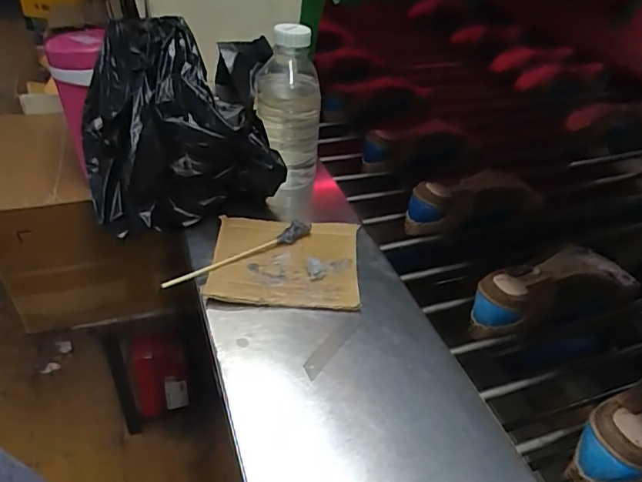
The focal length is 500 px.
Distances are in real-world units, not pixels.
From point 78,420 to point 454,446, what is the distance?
1201 millimetres

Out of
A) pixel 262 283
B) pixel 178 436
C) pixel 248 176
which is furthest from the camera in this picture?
pixel 178 436

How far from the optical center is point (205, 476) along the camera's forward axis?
4.313 feet

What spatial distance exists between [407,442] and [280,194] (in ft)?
1.383

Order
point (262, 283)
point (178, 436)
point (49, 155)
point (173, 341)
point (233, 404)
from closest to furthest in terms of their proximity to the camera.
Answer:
point (233, 404) → point (262, 283) → point (49, 155) → point (173, 341) → point (178, 436)

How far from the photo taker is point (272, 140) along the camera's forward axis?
73.8 centimetres

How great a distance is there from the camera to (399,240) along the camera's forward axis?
0.764 meters

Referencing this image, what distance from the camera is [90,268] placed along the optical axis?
2.995ft

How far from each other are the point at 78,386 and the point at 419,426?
1197 mm

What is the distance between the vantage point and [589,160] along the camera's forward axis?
1.015 m

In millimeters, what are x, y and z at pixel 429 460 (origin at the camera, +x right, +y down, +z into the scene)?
(93, 190, 434)

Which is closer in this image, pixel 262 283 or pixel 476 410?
pixel 476 410

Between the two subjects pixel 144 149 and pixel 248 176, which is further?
pixel 248 176

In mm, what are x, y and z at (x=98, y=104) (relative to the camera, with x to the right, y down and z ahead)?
(-271, -167, 615)

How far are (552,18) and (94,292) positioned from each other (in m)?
1.510

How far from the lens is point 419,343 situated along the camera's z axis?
0.537 m

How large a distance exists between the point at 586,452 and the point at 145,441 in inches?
45.15

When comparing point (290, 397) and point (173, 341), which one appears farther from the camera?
point (173, 341)

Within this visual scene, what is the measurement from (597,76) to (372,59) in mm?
576

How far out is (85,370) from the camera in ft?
4.557

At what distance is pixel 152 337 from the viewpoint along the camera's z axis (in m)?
1.076

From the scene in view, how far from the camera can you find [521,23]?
61.03 inches

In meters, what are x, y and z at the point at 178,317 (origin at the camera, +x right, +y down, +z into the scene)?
(-0.297, 0.160, 1.054)
